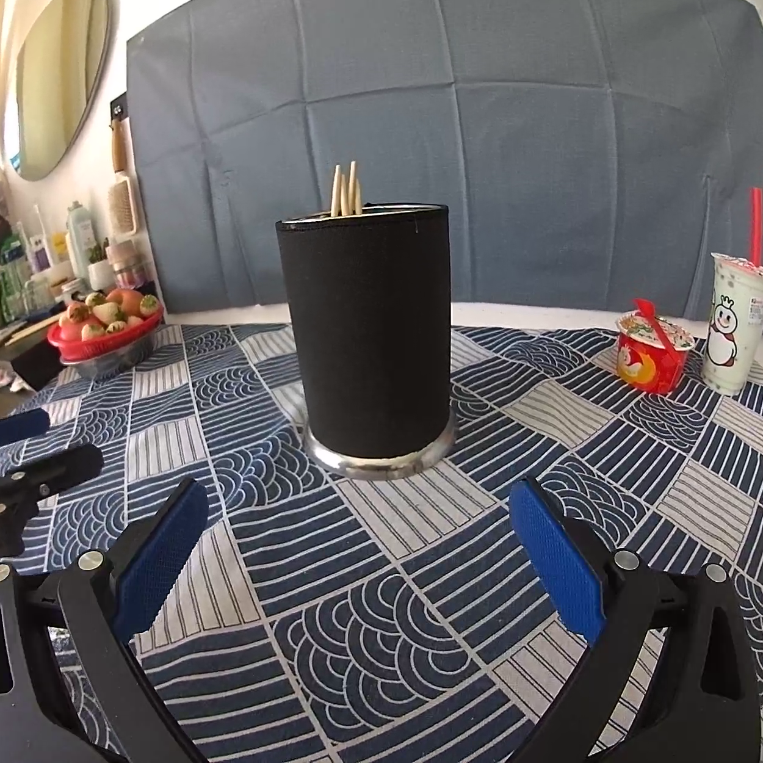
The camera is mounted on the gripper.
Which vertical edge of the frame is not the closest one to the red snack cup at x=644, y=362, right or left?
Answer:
Left.
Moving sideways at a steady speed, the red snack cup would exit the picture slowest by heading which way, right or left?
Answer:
Left.
